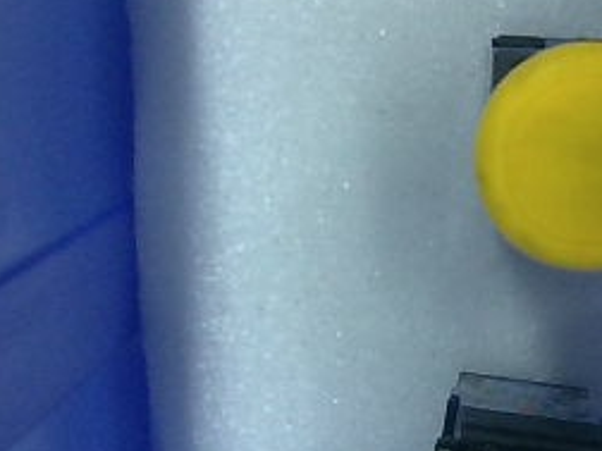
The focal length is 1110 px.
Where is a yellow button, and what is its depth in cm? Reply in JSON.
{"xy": [586, 137], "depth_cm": 16.9}
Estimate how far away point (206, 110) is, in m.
0.237
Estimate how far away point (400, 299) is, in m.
0.248
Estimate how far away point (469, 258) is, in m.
0.245
